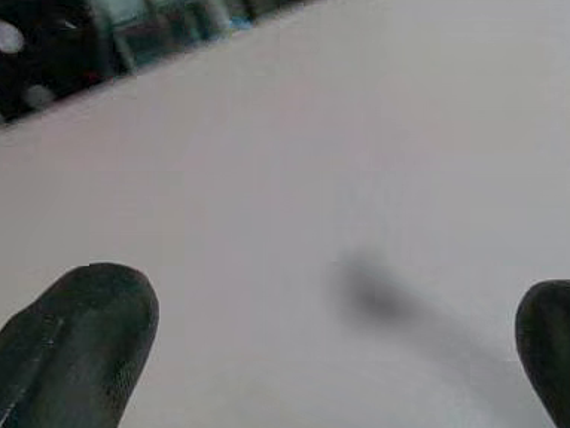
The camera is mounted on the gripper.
Tell me how far into the scene the surface at (414,333) sits, measured from the camera. In metres, please.
=> 0.245 metres
The surface at (197,51) is how far from the camera (metres)?
=> 0.863 metres
Guess how far the surface at (127,89) is from the lens. In metres, please.
=> 0.841 metres
The surface at (67,358): more than 0.1 metres from the lens or not? Yes or no?
=> no
Is the surface at (351,290) nearer the camera than the surface at (122,312), or is it the reverse?
=> the surface at (122,312)
Need depth of the surface at (229,46) from the camera. In metres, please.
=> 0.846 metres
